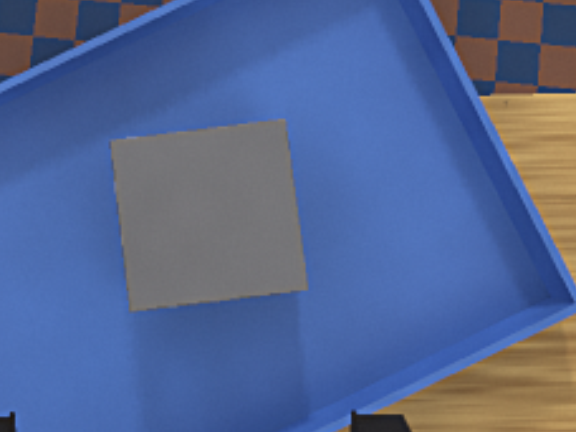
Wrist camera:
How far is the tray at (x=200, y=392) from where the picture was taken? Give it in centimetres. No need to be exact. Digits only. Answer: 27
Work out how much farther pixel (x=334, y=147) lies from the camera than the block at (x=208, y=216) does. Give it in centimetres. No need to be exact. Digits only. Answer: 4
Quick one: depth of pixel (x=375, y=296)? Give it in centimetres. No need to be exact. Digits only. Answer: 28
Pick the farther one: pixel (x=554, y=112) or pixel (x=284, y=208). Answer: pixel (x=554, y=112)
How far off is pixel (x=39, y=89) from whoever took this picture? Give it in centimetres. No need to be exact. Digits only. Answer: 26
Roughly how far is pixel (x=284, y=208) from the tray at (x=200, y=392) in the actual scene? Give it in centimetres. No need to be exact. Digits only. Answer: 8
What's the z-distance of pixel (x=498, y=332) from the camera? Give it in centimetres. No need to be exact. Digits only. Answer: 28
